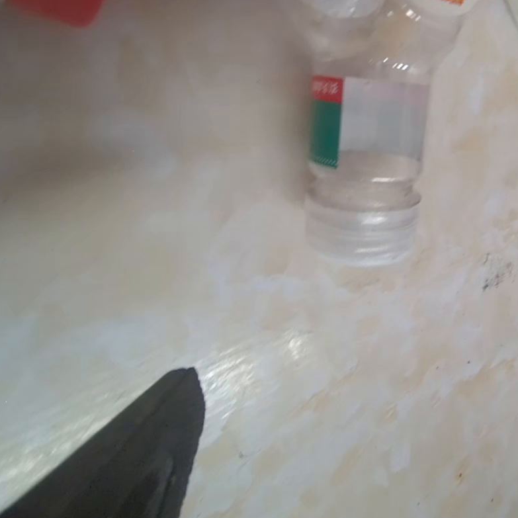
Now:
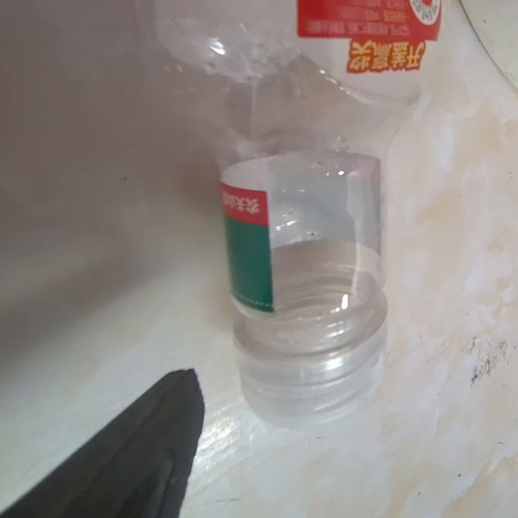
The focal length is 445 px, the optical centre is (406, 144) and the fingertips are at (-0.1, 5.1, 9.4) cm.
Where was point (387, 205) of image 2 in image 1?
[429, 128]
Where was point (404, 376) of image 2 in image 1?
[433, 271]
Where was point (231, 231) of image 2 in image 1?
[315, 109]
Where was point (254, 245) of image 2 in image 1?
[329, 118]
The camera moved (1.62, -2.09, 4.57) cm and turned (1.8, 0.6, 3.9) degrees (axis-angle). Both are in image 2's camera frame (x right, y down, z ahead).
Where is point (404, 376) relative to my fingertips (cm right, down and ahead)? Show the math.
In image 1: (433, 271)
Lens distortion: small
Corrected for the turn = (433, 271) rotated by (-1.8, -0.6, -3.9) degrees = (438, 284)
Shift in y = 284 - 376 = -92 px
Pixels from centre = 284 - 144 = 140 px
Depth = (focal length × move down - pixels from centre × move ahead) / shift = (445 × (-2.09) - 140 × 4.57) / (-92) = (-930.05 - 639.8) / (-92) = -1569.85 / (-92) = 17.1 cm
Right of the camera ≈ -0.1 cm
Down from the camera ≈ 8.3 cm
From the fingertips = (right, down, depth) - fingertips = (-0.1, 8.3, 17.1) - (-0.1, 5.1, 9.4) = (0.0, 3.2, 7.7) cm
Between the fingers? no
